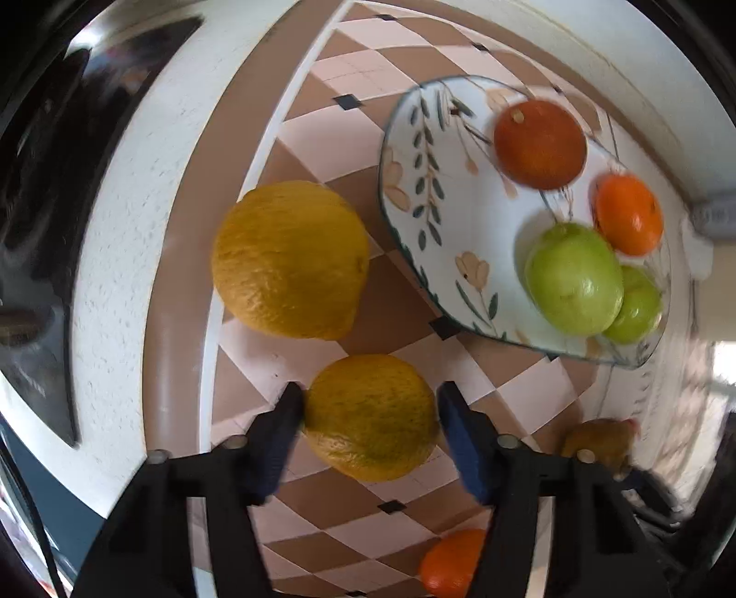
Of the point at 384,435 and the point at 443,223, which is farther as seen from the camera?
the point at 443,223

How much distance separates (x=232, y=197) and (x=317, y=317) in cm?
9.4

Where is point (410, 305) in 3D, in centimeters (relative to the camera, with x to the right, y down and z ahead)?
(2.1, -0.3, 14.7)

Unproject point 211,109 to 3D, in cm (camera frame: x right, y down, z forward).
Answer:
(-10.3, -13.2, 12.7)

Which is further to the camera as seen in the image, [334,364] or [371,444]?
[334,364]

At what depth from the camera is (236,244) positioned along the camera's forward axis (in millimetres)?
80

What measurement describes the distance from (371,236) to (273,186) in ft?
0.213

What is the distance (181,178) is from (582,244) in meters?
0.218

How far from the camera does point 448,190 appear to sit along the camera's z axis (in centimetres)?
13.8

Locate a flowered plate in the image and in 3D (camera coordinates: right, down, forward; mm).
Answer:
(413, 193), at (21, -58, 129)

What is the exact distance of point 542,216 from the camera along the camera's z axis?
0.485ft

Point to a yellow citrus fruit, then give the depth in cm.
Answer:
(368, 428), 9.2 cm

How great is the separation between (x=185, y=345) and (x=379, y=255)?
0.392ft

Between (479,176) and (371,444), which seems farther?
(479,176)

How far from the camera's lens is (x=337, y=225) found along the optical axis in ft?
0.291

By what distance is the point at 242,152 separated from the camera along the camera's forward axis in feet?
0.433

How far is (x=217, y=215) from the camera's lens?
0.133m

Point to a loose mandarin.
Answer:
(452, 564)

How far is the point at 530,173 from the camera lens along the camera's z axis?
11.4cm

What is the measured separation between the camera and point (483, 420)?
0.088m
